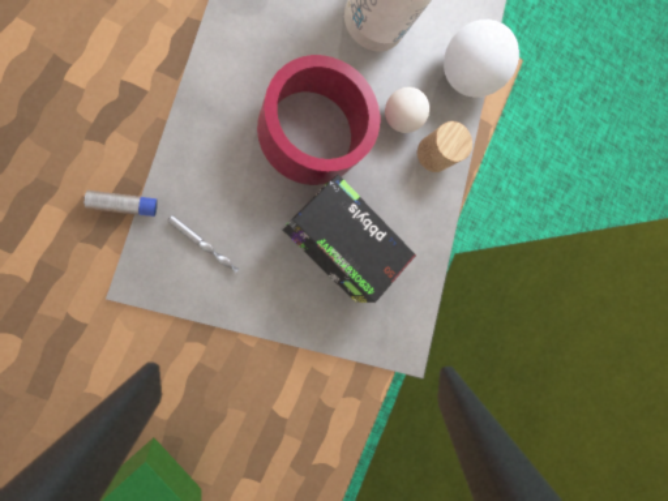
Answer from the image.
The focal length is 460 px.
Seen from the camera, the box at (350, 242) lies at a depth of 0.358 meters.
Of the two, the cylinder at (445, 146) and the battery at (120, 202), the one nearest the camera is the battery.
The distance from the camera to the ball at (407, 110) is 0.399 meters.
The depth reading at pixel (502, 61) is 0.400 meters.
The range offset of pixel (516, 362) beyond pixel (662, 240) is 0.154 meters.
